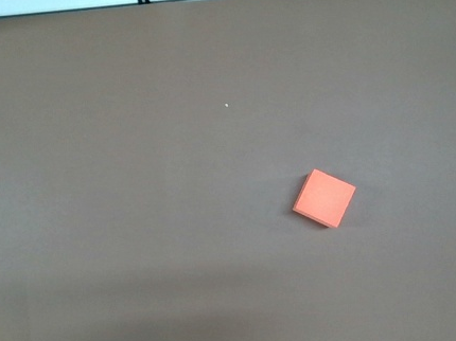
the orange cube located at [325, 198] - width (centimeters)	6.8
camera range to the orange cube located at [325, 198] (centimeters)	55.1
